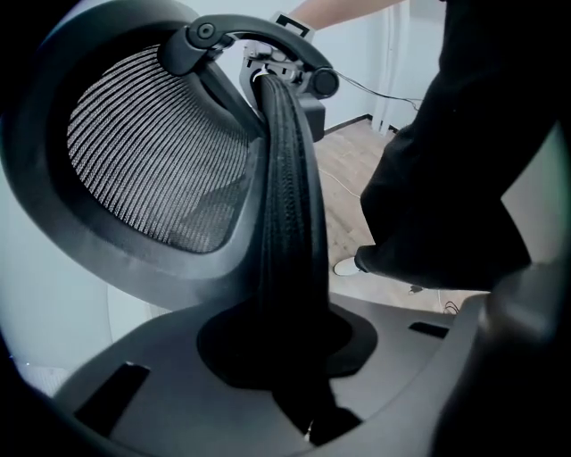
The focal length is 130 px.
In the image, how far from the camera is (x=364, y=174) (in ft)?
4.17

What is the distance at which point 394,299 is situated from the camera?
0.80 meters

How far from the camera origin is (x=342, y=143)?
150.6 cm

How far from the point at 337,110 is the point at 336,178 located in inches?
40.91

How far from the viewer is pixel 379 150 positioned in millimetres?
1375

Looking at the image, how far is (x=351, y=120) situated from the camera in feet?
5.16

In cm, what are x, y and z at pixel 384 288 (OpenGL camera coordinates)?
(76.5, -48.0, -85.6)

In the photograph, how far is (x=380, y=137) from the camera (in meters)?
1.47

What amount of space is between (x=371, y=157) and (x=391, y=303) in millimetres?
1546

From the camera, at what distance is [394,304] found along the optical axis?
0.79 meters

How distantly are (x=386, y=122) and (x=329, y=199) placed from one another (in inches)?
62.18

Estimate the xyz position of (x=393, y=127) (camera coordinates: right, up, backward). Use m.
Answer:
(1.645, 1.524, -1.427)

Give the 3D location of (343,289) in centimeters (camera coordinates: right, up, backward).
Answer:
(44.1, -47.4, -91.9)

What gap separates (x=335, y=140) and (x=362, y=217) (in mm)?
1144

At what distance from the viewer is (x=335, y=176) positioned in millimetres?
1322

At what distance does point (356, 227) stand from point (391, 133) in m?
1.79

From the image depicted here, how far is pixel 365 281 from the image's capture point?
2.985 ft
